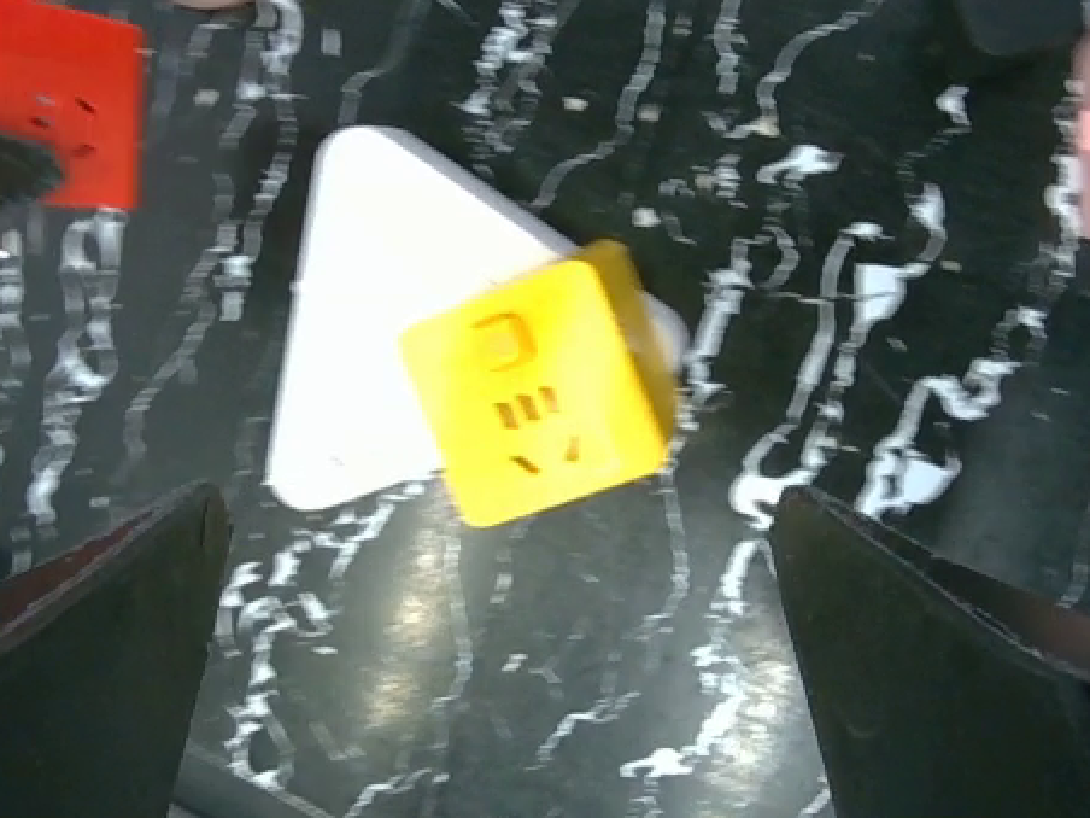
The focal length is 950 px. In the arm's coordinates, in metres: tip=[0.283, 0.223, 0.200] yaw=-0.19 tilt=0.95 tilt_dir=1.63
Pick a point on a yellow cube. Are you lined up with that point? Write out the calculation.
Yellow cube: pixel (543, 384)
Spot straight below the gripper: (632, 470)
Offset right in the image ≈ -0.022 m
Offset up in the image ≈ 0.022 m
Image right, in the arm's axes = (cos(yaw), sin(yaw)) = (cos(-0.19), sin(-0.19)) = (0.982, -0.189)
Image up, in the arm's axes = (-sin(yaw), cos(yaw)) = (0.189, 0.982)
Move = offset right × image right + offset up × image up = -0.022 × (0.982, -0.189) + 0.022 × (0.189, 0.982) = (-0.017, 0.026) m
Target = tip + move = (0.283, 0.223) + (-0.017, 0.026) = (0.266, 0.249) m
Length of the move = √((-0.017)² + 0.026²) = 0.031 m
Lined up (within 0.02 m)? 0.031 ≥ 0.02, so no
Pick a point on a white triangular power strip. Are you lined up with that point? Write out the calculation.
White triangular power strip: pixel (411, 237)
Spot straight below the gripper: (632, 470)
Offset right in the image ≈ -0.080 m
Offset up in the image ≈ 0.072 m
Image right, in the arm's axes = (cos(yaw), sin(yaw)) = (cos(-0.19), sin(-0.19)) = (0.982, -0.189)
Image up, in the arm's axes = (-sin(yaw), cos(yaw)) = (0.189, 0.982)
Move = offset right × image right + offset up × image up = -0.080 × (0.982, -0.189) + 0.072 × (0.189, 0.982) = (-0.065, 0.086) m
Target = tip + move = (0.283, 0.223) + (-0.065, 0.086) = (0.218, 0.309) m
Length of the move = √((-0.065)² + 0.086²) = 0.108 m
Lined up (within 0.02 m)? 0.108 ≥ 0.02, so no
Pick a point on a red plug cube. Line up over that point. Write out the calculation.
Red plug cube: pixel (8, 63)
Spot straight below the gripper: (632, 470)
Offset right in the image ≈ -0.165 m
Offset up in the image ≈ 0.114 m
Image right, in the arm's axes = (cos(yaw), sin(yaw)) = (cos(-0.19), sin(-0.19)) = (0.982, -0.189)
Image up, in the arm's axes = (-sin(yaw), cos(yaw)) = (0.189, 0.982)
Move = offset right × image right + offset up × image up = -0.165 × (0.982, -0.189) + 0.114 × (0.189, 0.982) = (-0.140, 0.143) m
Target = tip + move = (0.283, 0.223) + (-0.140, 0.143) = (0.143, 0.366) m
Length of the move = √((-0.140)² + 0.143²) = 0.200 m
Lined up already (within 0.02 m)? 0.200 ≥ 0.02, so no
